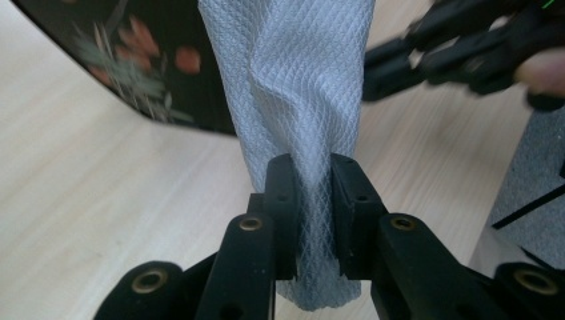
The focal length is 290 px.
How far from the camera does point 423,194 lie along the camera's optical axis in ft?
0.824

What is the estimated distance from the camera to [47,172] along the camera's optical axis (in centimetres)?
22.5

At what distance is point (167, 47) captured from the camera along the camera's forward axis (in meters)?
0.164

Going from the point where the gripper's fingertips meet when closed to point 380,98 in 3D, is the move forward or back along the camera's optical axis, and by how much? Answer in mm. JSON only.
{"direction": "forward", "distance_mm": 79}

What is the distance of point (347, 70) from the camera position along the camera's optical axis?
100mm

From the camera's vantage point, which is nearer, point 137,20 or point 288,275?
point 288,275

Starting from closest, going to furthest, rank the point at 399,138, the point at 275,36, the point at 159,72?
the point at 275,36, the point at 159,72, the point at 399,138

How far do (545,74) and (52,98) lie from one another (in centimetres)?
33.9

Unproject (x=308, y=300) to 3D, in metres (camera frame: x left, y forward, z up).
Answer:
(-0.008, 0.090, -0.044)

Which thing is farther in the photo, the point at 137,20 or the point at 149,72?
the point at 149,72

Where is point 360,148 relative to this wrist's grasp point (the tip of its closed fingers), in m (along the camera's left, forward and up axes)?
(-0.060, 0.145, 0.018)

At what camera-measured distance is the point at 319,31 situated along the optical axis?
9.5 centimetres

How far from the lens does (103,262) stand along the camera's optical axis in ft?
0.689

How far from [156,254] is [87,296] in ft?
0.172

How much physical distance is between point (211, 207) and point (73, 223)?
10.2cm

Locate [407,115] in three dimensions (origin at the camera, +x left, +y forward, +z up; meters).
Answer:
(-0.118, 0.275, 0.043)

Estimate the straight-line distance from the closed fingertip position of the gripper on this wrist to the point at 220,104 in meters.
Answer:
0.121

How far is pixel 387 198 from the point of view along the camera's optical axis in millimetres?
247

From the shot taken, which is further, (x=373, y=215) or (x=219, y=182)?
(x=219, y=182)

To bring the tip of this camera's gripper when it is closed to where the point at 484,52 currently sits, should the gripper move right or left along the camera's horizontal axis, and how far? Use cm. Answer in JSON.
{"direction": "right", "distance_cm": 9.4}

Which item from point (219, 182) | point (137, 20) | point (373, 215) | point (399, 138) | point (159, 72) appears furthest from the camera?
point (399, 138)

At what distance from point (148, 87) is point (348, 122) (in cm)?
15.6

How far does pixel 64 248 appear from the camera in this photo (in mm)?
210

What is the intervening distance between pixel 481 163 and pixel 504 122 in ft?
0.185

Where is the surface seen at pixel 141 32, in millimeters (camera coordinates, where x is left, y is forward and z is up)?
(76, 156, 69)

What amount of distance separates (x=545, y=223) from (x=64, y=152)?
1.164 meters

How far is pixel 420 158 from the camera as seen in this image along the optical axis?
0.262 m
